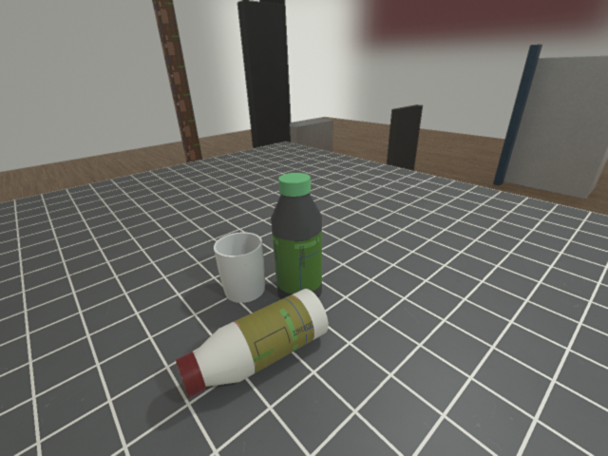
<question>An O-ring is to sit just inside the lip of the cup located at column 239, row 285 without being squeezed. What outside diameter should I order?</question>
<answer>4.7 centimetres</answer>
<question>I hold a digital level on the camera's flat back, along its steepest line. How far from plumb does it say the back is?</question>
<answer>28°</answer>
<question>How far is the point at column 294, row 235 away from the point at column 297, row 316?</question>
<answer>7.5 centimetres</answer>
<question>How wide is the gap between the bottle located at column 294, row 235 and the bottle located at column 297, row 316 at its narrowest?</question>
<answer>1.5 centimetres</answer>
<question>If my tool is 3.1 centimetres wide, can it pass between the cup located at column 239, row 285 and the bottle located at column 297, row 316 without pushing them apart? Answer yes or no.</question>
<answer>yes</answer>
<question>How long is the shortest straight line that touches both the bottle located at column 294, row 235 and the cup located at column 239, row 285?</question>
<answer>1.2 centimetres</answer>
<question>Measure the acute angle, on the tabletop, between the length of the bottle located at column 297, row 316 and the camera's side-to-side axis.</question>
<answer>34°</answer>
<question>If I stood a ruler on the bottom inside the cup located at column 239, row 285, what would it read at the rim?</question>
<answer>5.9 centimetres</answer>
